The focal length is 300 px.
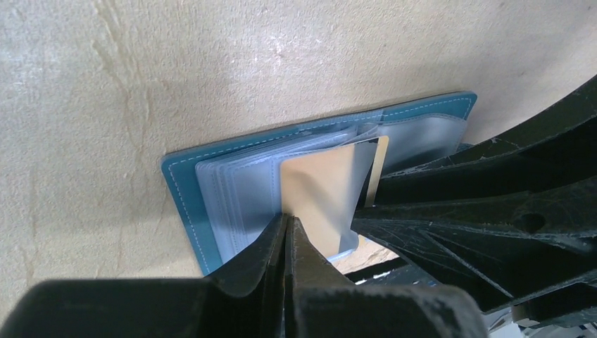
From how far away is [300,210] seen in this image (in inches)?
6.07

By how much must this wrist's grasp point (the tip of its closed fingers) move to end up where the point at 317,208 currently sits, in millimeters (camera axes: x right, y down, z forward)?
(15, -5, 8)

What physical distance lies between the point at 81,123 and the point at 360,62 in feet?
0.34

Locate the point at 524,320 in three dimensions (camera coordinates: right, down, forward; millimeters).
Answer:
(103, 69, 140)

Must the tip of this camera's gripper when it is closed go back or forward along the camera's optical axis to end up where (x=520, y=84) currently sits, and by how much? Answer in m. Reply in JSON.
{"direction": "forward", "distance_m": 0.032}

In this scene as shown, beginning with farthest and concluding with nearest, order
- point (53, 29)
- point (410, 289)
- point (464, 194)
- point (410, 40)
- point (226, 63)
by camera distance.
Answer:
point (464, 194) → point (410, 40) → point (226, 63) → point (53, 29) → point (410, 289)

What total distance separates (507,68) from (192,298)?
0.642 feet

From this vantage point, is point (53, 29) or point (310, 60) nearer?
point (53, 29)

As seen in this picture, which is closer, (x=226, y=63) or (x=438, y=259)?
(x=226, y=63)

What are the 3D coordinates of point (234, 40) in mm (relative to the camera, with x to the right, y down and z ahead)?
(-23, -44, 101)

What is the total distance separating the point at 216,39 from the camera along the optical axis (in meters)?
0.10

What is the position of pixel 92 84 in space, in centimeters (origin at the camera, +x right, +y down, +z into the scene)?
(-6.5, -2.7, 9.3)

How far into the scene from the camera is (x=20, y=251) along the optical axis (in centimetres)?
12.0

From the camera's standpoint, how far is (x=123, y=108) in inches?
3.97

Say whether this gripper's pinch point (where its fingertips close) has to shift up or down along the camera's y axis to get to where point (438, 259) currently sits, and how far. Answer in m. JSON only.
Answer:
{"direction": "down", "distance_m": 0.020}

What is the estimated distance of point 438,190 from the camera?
154mm

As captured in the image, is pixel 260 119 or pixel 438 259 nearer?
pixel 260 119

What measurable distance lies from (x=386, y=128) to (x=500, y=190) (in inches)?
2.37

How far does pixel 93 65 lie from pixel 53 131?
0.03 meters

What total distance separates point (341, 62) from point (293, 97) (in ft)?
0.08

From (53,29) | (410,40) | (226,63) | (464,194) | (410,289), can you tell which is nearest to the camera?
(410,289)

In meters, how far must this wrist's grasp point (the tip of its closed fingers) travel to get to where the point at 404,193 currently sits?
0.07

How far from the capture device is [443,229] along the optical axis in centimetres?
13.6

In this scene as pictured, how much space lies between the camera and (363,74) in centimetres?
13.1

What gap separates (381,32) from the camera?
0.12 meters

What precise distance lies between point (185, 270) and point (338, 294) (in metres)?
0.16

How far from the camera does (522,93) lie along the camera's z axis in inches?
7.32
